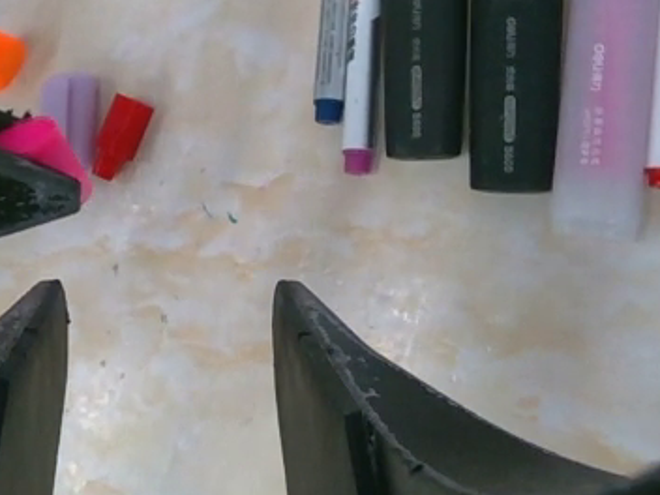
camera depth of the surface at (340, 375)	0.100 metres.
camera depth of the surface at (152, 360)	0.305 metres.
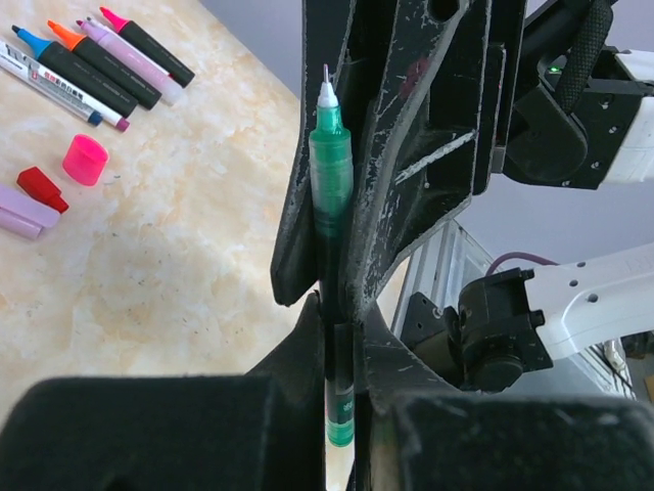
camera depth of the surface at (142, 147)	0.386 metres.
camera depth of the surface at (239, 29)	0.580 metres.
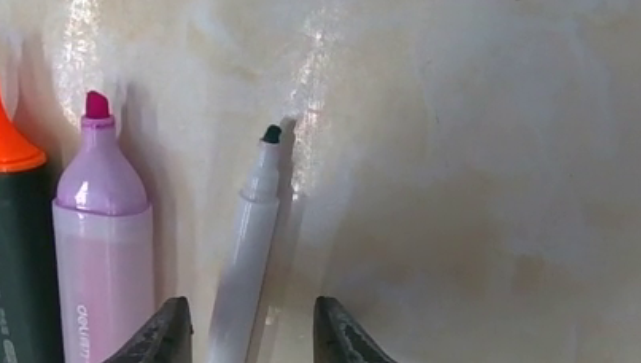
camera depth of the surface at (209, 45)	0.143 metres.
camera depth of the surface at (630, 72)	0.122 metres.
